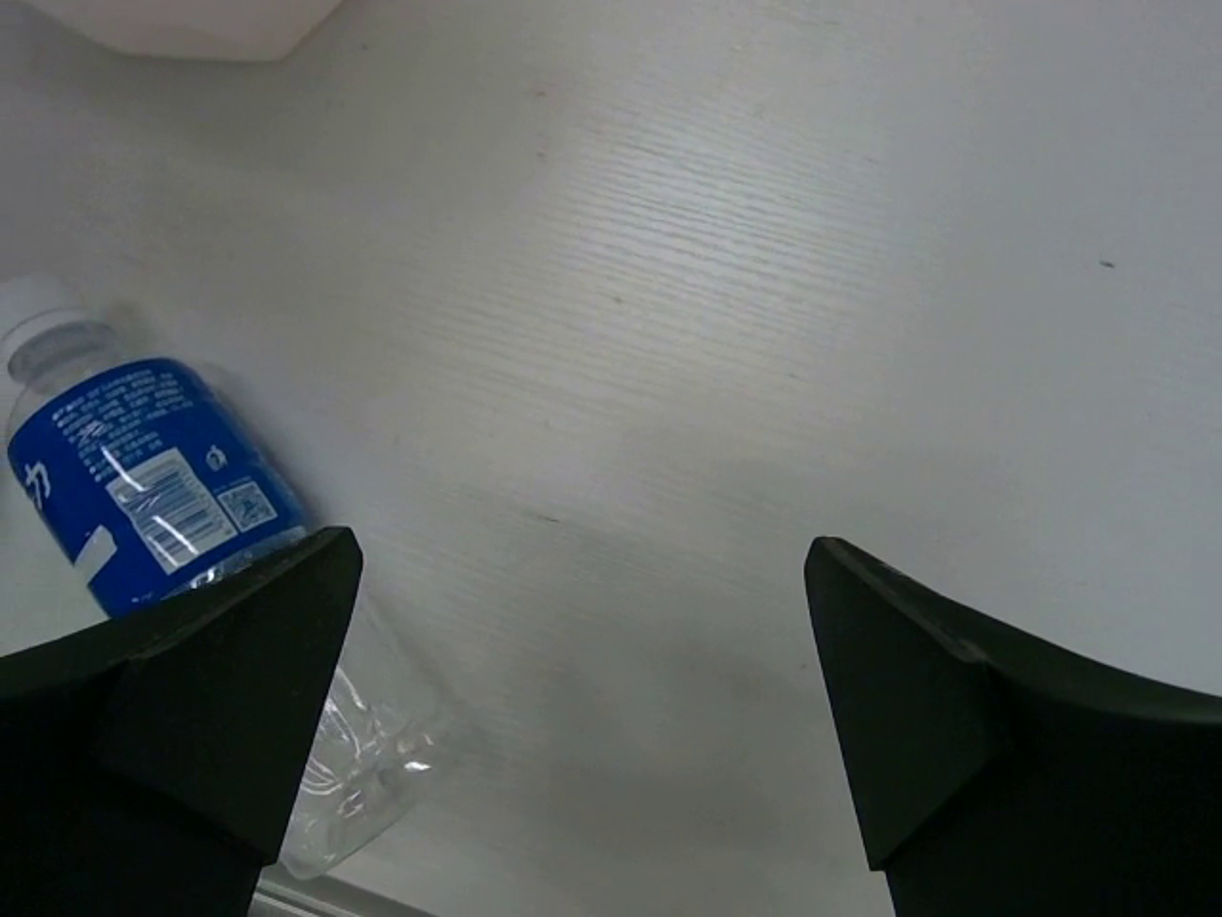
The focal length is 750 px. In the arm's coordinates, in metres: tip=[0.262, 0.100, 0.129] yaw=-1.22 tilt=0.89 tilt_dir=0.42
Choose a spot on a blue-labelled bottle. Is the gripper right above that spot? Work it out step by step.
Blue-labelled bottle: at (159, 497)
Going straight down, the gripper lands at: (621, 517)
Error right in the image: about -0.130 m
Error up in the image: about 0.007 m
Image right, in the arm's axes = (cos(yaw), sin(yaw)) = (cos(-1.22), sin(-1.22)) = (0.344, -0.939)
Image up, in the arm's axes = (-sin(yaw), cos(yaw)) = (0.939, 0.344)
Move = error right * image right + error up * image up = -0.130 * (0.344, -0.939) + 0.007 * (0.939, 0.344) = (-0.038, 0.124) m
Target = tip + move = (0.262, 0.100) + (-0.038, 0.124) = (0.224, 0.224) m
Length of the move = sqrt((-0.038)^2 + 0.124^2) = 0.130 m
Lined up (within 0.02 m)? 0.130 >= 0.02, so no
